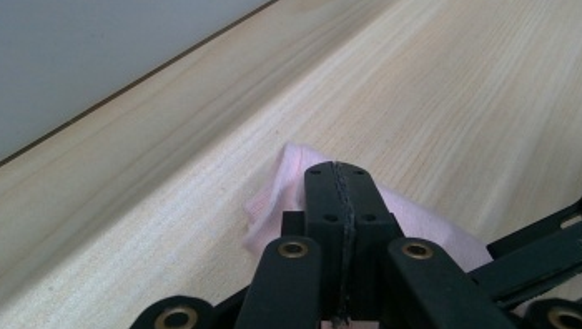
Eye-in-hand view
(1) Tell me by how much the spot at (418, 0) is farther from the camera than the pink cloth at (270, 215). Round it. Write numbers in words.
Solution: nine centimetres
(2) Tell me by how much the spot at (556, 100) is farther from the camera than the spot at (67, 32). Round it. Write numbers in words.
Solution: eight centimetres
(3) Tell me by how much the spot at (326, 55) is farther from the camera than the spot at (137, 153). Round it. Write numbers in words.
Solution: four centimetres
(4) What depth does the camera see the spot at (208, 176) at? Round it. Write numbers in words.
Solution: thirteen centimetres
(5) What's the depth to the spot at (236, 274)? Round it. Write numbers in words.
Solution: twelve centimetres
